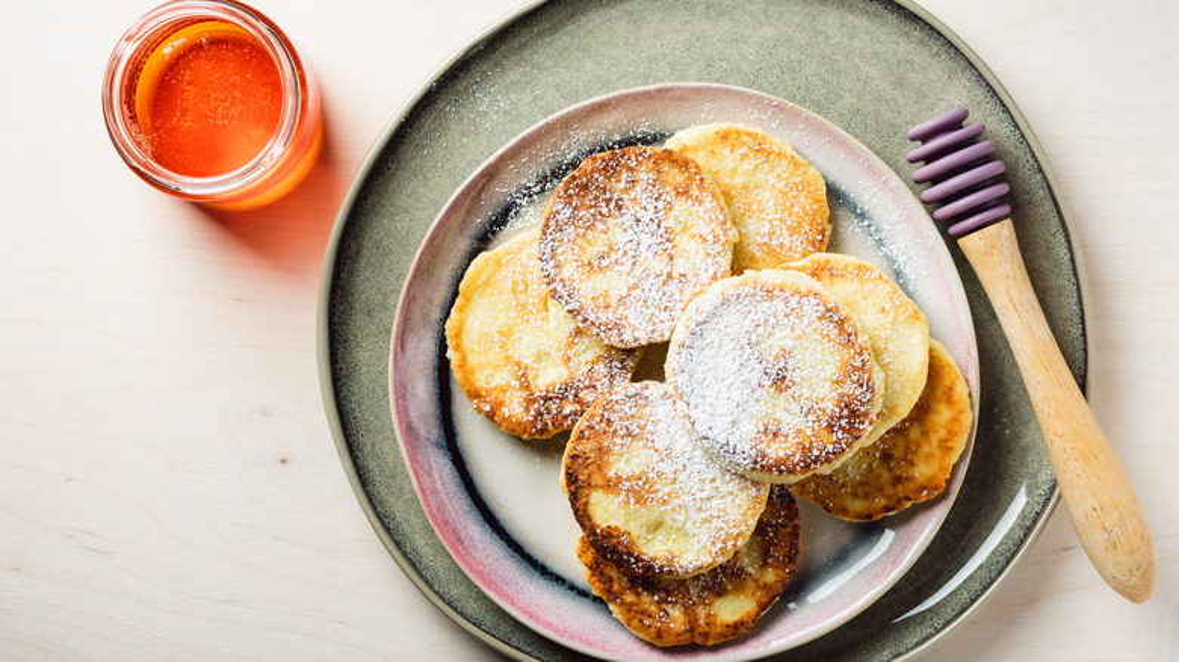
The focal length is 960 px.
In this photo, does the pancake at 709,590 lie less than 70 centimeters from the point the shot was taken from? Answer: Yes
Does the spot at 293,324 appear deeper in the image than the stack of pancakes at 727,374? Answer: Yes
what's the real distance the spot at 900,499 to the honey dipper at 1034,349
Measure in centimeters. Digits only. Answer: 6.4
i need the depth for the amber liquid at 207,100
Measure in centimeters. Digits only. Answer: 31.4
